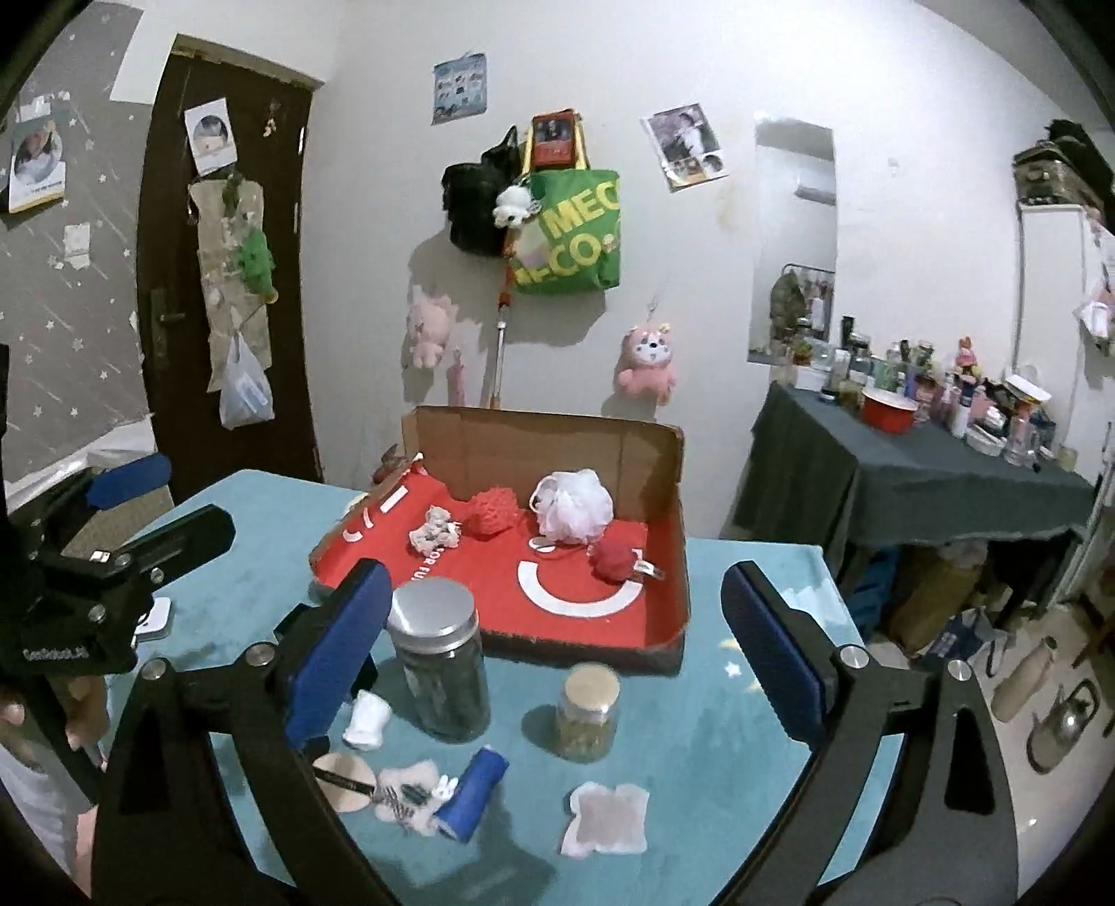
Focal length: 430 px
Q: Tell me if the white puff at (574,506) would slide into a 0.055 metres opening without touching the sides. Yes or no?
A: No.
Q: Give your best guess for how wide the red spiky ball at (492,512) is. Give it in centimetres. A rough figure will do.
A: roughly 7 centimetres
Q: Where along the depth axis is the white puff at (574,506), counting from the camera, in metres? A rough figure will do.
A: 0.49 metres, roughly.
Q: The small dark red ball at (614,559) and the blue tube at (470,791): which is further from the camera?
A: The farther one is the small dark red ball.
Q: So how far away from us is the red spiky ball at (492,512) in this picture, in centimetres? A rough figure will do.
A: Estimated at 49 centimetres.
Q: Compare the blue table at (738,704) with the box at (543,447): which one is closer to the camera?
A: Going with the blue table.
